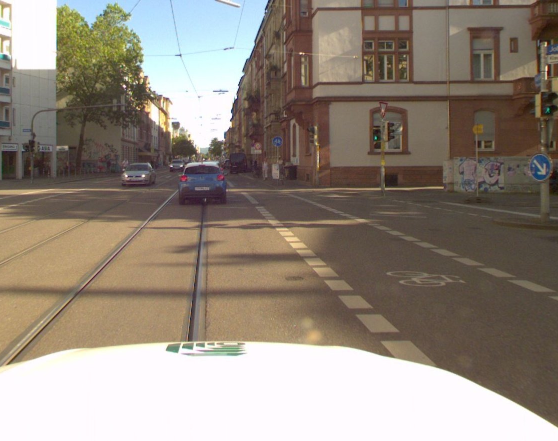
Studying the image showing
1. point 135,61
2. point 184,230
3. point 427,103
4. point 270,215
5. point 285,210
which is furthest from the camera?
point 135,61

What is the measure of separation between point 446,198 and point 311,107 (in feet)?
33.7

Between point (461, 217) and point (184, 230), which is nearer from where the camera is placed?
point (184, 230)

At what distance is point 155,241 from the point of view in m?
9.09

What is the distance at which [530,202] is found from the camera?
19.9 metres

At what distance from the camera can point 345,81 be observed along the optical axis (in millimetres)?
26718

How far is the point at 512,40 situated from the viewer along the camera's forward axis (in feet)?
90.7

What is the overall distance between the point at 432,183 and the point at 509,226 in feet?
54.3

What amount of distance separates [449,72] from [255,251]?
907 inches

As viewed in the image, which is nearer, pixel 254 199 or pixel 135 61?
pixel 254 199

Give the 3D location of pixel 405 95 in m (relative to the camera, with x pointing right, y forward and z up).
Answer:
(6.58, 27.05, 6.72)

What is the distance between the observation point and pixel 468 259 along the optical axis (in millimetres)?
8003

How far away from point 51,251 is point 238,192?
51.0ft

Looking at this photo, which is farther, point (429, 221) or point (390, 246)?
point (429, 221)

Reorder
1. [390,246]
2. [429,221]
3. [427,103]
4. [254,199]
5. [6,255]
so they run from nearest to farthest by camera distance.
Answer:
[6,255] < [390,246] < [429,221] < [254,199] < [427,103]

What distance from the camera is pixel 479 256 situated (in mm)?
8300

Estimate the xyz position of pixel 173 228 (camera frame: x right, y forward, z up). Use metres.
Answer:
(-2.44, 10.87, -0.18)

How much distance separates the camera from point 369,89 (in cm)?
2696

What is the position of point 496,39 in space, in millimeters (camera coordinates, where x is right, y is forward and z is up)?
(11510, 27621, 9799)

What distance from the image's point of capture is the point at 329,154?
27.0 meters

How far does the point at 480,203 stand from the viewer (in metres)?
20.0

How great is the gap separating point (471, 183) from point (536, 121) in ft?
25.7

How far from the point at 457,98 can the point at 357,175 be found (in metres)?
6.70
